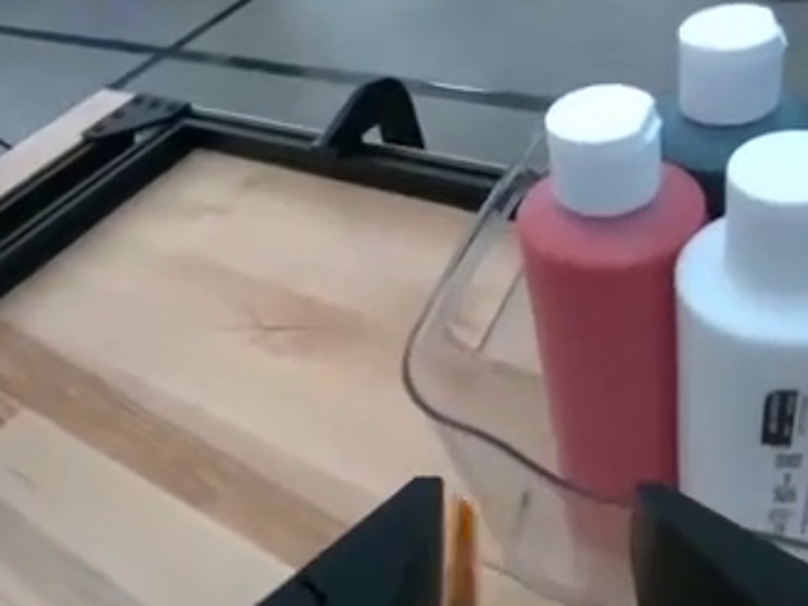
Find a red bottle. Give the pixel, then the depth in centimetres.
x=609, y=299, 20.2cm

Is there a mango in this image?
no

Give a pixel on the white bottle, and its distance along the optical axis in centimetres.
x=789, y=326, 17.0cm

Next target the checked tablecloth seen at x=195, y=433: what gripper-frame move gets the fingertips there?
This image doesn't seem to have a checked tablecloth in it.

